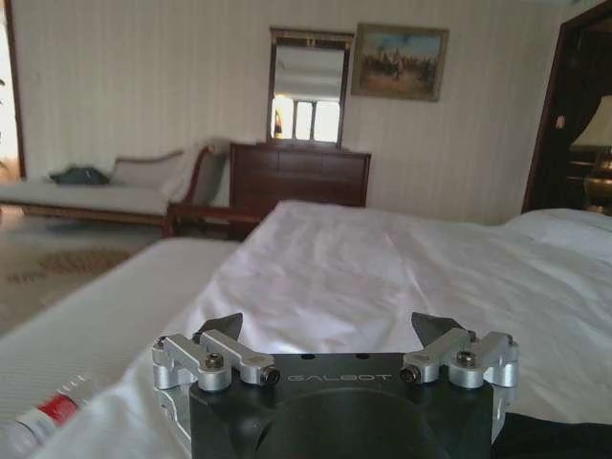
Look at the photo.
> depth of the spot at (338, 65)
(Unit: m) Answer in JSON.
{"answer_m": 3.32}
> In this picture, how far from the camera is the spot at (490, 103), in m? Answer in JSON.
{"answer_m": 3.38}
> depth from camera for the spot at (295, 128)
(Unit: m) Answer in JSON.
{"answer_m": 3.45}
